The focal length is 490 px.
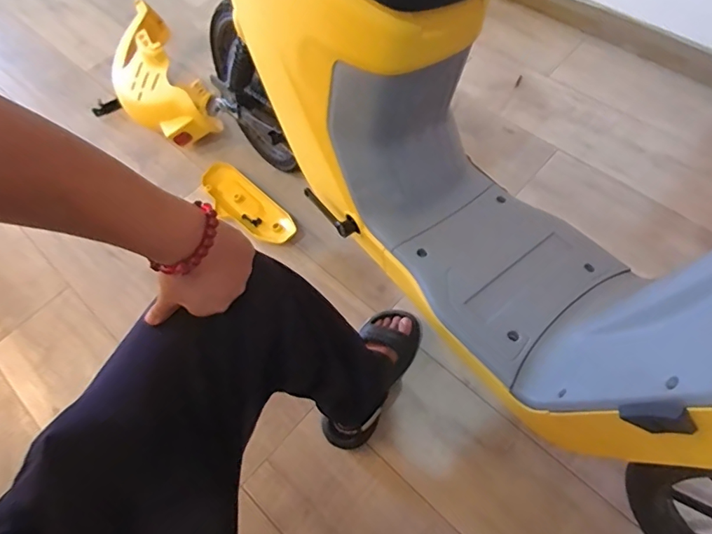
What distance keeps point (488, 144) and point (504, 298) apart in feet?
2.071

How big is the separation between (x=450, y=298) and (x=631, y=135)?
79.3cm

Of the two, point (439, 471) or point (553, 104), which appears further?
point (553, 104)

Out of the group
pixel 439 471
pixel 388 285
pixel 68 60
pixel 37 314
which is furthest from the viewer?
pixel 68 60

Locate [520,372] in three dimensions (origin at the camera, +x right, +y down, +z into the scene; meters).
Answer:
(0.215, 0.137, 0.622)

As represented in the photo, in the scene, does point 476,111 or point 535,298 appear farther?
point 476,111

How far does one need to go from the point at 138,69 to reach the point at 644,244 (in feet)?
4.062

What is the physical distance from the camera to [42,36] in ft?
4.987

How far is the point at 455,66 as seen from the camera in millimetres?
670

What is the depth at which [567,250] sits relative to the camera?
29.25 inches

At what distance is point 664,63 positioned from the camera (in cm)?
121.0

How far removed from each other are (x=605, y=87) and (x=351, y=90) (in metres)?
0.908

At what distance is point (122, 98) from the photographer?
4.084 feet

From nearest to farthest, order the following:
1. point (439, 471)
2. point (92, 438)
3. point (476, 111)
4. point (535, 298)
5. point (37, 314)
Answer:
1. point (92, 438)
2. point (535, 298)
3. point (439, 471)
4. point (37, 314)
5. point (476, 111)

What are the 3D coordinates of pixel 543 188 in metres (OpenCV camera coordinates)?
(0.443, -0.185, 1.107)

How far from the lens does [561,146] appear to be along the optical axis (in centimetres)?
113.4

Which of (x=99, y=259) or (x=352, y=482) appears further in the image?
(x=99, y=259)

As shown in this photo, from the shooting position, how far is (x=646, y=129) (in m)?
1.141

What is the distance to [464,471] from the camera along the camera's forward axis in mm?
855

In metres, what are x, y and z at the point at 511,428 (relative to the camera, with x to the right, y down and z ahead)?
(0.284, 0.292, 0.873)

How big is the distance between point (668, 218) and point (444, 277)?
2.013 ft

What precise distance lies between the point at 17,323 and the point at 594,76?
1.495 m

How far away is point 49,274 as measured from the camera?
1138 millimetres
